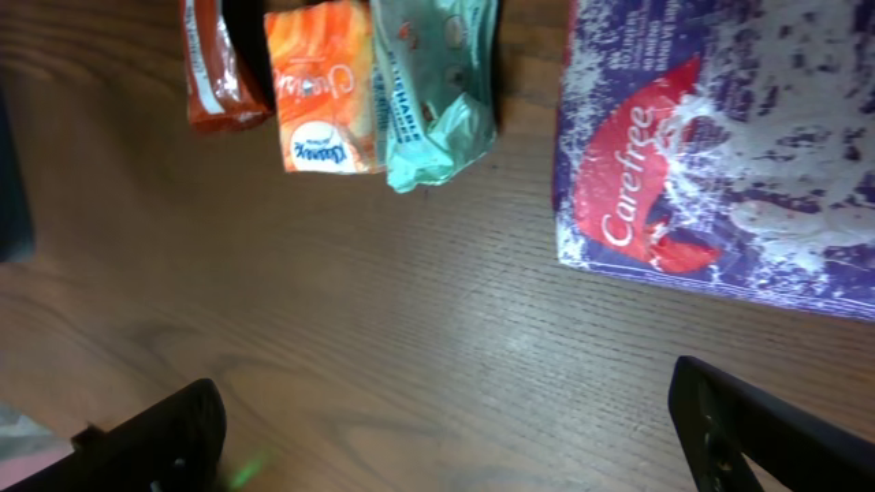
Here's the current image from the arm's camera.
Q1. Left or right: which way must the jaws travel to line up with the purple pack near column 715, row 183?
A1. right

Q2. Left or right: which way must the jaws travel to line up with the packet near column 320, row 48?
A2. left

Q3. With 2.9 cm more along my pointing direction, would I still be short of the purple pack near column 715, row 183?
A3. Yep.

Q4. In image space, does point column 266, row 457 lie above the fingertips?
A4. Nope.

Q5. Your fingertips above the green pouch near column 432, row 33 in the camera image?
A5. Nope.

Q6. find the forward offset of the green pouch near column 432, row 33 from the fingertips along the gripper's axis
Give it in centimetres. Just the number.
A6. 11.4

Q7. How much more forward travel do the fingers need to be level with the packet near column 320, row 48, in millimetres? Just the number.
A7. 135

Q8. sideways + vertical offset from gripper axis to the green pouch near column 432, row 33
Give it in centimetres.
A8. left by 0.1, then up by 7.4

